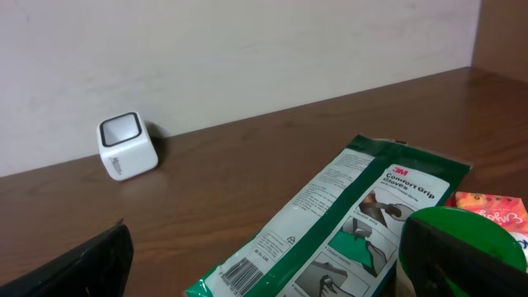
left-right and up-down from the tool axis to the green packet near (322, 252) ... right by 5.6 centimetres and down by 12.3 centimetres
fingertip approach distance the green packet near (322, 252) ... 11.5 centimetres
